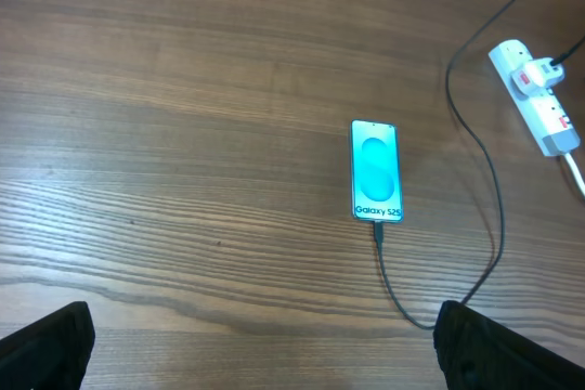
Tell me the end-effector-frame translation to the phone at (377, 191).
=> Right 15.2 cm, down 13.3 cm, forward 36.2 cm
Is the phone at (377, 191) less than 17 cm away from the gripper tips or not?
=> No
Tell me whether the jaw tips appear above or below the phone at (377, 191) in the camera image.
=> Below
